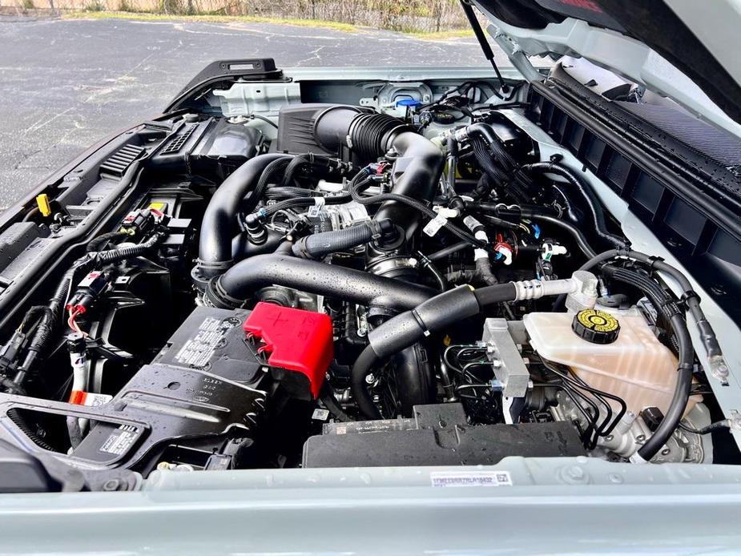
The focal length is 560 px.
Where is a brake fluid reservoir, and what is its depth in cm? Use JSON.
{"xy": [608, 354], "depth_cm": 60.4}
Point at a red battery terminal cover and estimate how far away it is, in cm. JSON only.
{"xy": [294, 340], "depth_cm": 69.2}
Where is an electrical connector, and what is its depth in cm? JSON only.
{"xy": [89, 291], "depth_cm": 77.1}
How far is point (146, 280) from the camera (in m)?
0.906
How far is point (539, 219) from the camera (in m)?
0.883
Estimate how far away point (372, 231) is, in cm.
78.7
